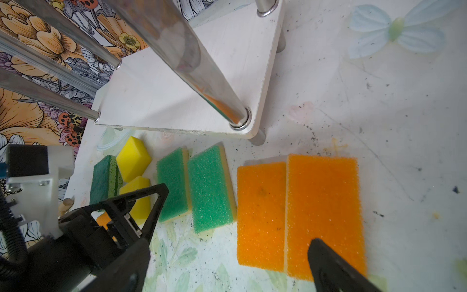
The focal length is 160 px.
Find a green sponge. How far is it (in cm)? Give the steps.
Pixel: (213, 200)
Endpoints: (202, 152), (216, 227)
Apparent size = sqrt((216 - 202)^2 + (227 - 152)^2) = 76 px
Physical size ≈ 11.4 cm
Depth = focal length * physical size / apparent size = 160 * 11.4 / 76 = 24.0 cm
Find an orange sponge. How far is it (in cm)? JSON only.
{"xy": [323, 212], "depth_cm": 16.3}
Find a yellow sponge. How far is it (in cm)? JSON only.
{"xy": [133, 158], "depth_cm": 36.7}
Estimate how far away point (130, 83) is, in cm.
40.4
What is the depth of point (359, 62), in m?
0.210
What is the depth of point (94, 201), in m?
0.383
